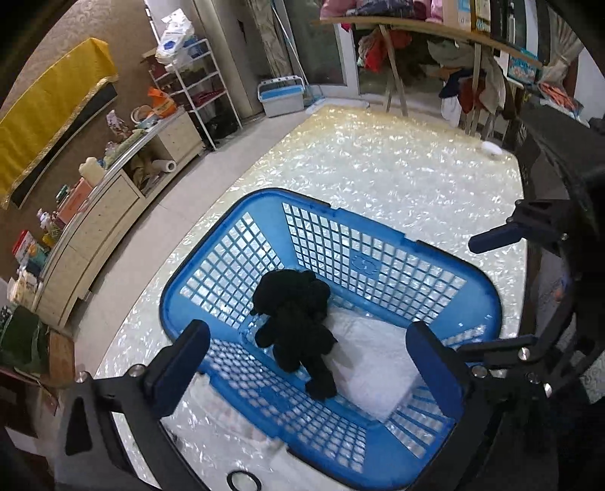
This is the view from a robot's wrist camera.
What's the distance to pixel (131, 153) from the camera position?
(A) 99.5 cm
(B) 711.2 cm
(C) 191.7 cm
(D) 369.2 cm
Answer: A
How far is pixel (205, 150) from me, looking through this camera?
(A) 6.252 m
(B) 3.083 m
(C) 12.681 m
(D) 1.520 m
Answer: D
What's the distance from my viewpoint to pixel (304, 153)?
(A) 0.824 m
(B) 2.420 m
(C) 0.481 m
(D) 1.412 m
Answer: C
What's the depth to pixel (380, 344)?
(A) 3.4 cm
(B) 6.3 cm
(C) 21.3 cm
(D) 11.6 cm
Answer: C
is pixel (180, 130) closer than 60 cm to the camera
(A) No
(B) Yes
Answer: A
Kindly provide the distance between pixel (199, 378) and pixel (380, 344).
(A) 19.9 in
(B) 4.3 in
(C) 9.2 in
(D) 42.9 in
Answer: C
